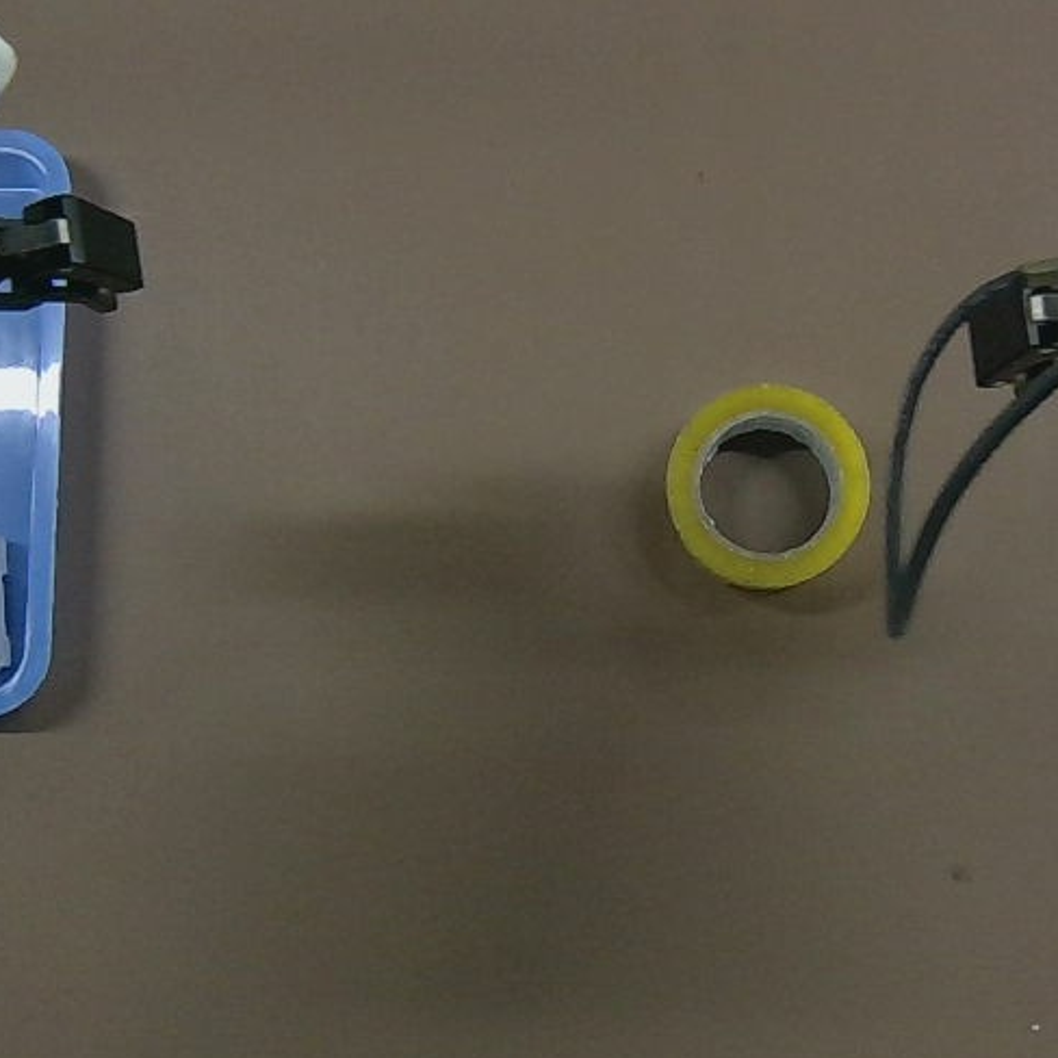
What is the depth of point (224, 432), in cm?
86.4
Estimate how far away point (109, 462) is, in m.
0.857
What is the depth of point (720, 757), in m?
0.842
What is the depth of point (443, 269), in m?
0.875
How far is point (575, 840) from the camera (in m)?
0.839
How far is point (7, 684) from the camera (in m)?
0.816
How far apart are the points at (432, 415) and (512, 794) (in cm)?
22.3
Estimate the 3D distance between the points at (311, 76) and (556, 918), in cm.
51.3
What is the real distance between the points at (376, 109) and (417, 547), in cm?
26.3
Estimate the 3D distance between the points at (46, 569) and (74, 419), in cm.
8.6
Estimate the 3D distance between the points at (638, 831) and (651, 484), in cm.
19.7
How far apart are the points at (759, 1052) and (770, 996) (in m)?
0.030
